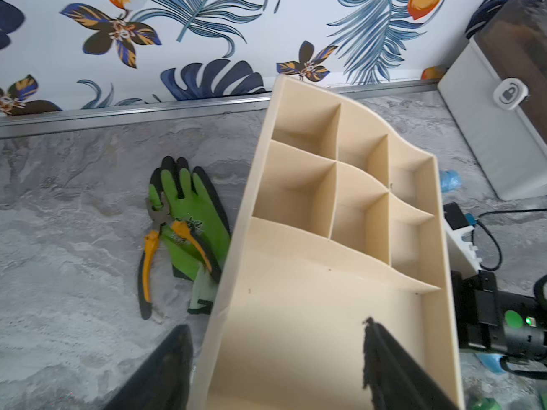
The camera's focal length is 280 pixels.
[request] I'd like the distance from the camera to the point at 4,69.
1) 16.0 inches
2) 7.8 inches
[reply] 1) 16.0 inches
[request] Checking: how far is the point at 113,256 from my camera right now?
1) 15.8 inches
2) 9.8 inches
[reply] 1) 15.8 inches
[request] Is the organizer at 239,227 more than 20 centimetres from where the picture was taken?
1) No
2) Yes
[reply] 1) No
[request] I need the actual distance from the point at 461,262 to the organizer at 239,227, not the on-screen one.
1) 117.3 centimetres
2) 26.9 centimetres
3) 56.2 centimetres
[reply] 2) 26.9 centimetres
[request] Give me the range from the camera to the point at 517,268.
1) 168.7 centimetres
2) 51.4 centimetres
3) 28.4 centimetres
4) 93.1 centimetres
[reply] 2) 51.4 centimetres
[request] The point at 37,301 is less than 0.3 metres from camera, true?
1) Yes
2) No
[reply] 2) No
